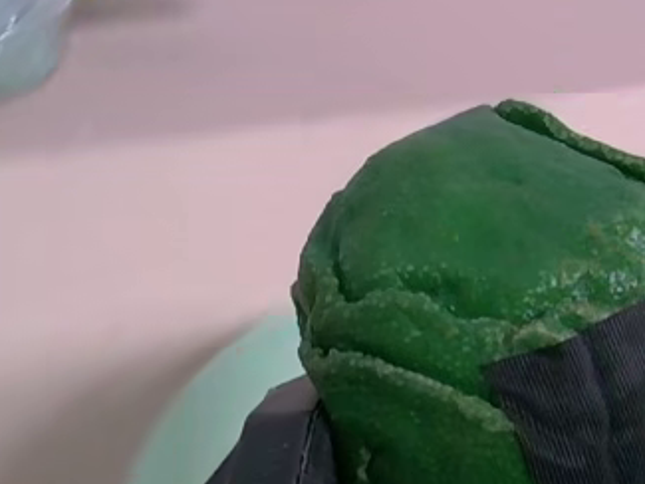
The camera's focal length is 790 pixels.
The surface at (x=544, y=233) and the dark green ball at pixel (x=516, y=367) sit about 0.014 metres from each other.
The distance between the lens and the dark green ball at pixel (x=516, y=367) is 0.066 metres.
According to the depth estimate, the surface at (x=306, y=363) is 0.082 metres from the camera.
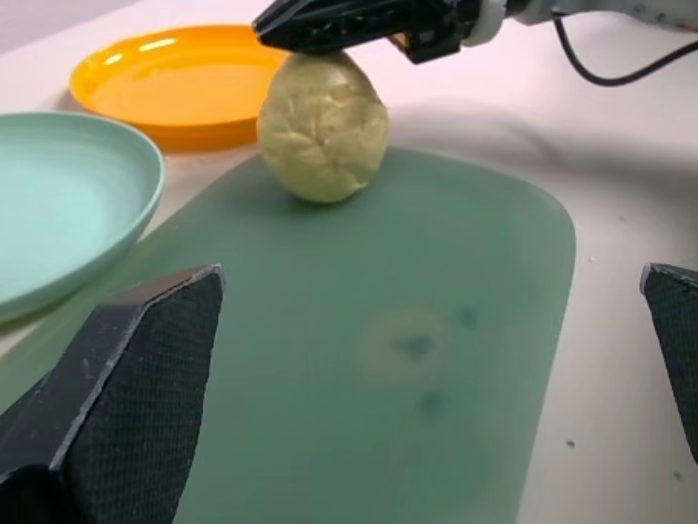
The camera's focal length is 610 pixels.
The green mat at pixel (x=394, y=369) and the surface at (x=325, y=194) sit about 0.123 metres from each other.
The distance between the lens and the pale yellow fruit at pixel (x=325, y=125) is 0.309 metres.
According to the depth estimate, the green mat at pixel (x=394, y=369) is 0.251 metres from the camera.
